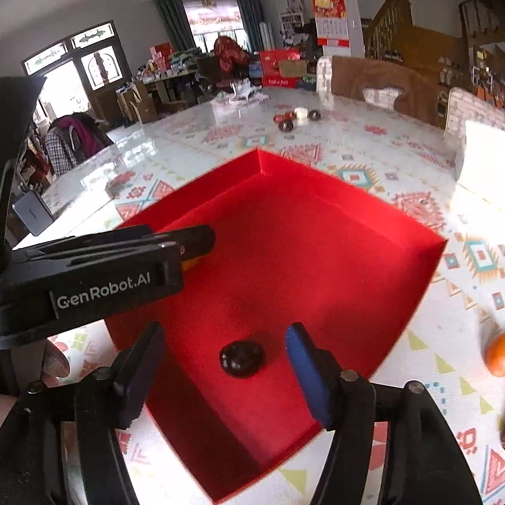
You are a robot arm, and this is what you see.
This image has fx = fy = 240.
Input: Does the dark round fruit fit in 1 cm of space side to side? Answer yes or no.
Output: no
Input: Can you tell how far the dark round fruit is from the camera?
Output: Close to 12.8 cm.
